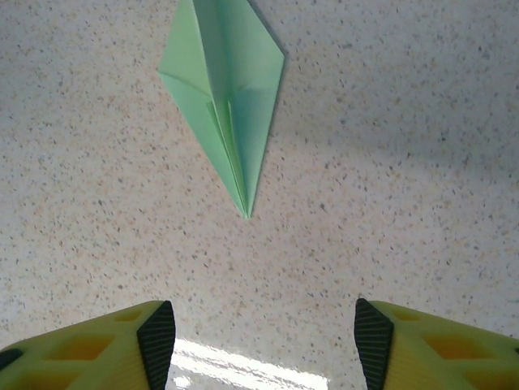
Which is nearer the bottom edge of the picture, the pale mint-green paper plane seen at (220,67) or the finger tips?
the finger tips
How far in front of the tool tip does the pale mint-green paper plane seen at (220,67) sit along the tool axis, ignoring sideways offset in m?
roughly 0.217 metres
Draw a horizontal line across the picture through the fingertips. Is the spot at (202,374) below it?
yes
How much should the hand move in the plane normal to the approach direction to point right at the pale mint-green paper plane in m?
left by 0.036 metres, then up by 0.053 metres
